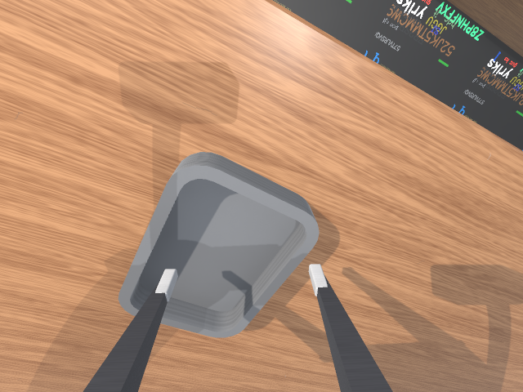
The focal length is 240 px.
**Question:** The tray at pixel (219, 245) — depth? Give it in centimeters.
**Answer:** 17.9 cm or so.

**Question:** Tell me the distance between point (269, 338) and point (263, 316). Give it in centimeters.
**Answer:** Just about 3.6 cm.

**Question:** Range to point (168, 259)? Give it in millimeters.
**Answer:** Roughly 183 mm.

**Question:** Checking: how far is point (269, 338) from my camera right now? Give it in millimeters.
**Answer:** The camera is 245 mm from point (269, 338).

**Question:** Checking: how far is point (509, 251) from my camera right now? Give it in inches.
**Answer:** Roughly 8.0 in from the viewpoint.

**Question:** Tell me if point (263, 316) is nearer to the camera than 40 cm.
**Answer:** Yes.

